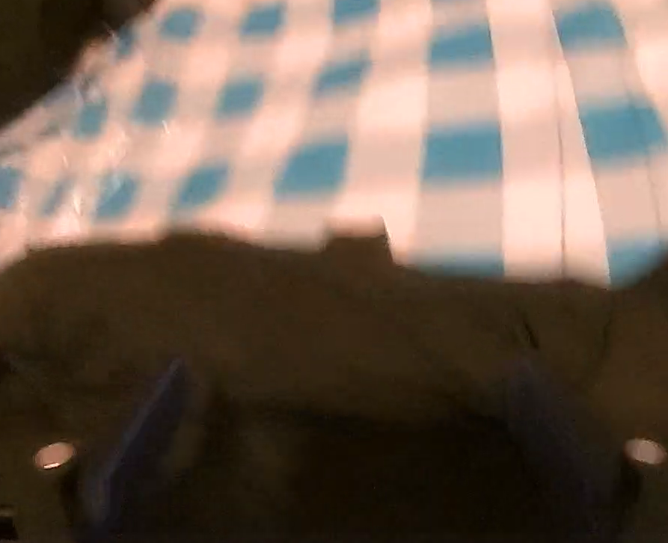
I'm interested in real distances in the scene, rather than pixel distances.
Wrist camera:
How long would a straight line from the point at (193,134) to the point at (555,48) be? 34.5 cm
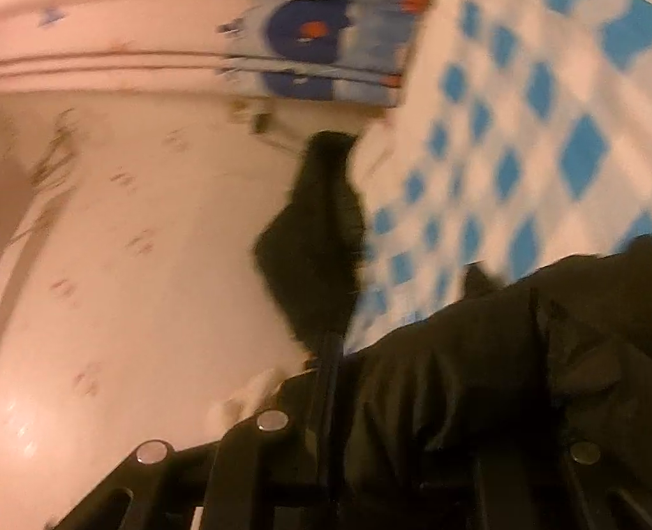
How long would a straight line from the point at (547,201) to the point at (516,43) be? 19.5 cm
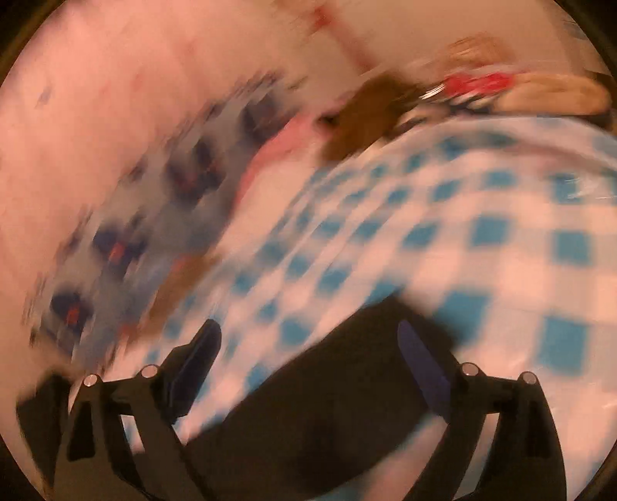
How long would a straight line from the point at (390,204) to the point at (342,353) be? 29.2 cm
